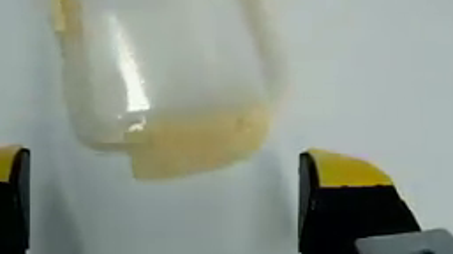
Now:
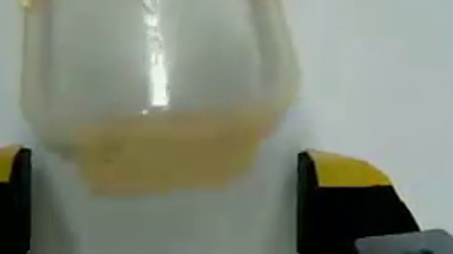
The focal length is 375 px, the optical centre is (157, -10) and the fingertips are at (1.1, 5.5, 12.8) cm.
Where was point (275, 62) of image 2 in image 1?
[273, 69]
